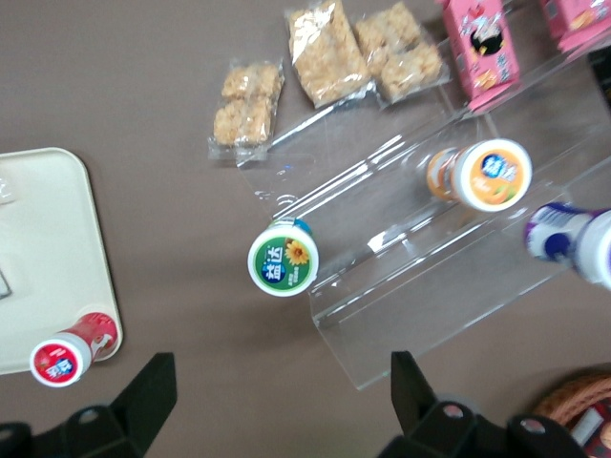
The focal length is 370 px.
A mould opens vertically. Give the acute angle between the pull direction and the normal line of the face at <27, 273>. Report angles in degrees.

Approx. 1°.

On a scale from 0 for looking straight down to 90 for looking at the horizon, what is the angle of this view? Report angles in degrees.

Approx. 9°.

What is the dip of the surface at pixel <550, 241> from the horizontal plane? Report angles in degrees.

Approx. 89°.

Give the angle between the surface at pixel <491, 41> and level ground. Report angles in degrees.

Approx. 1°.

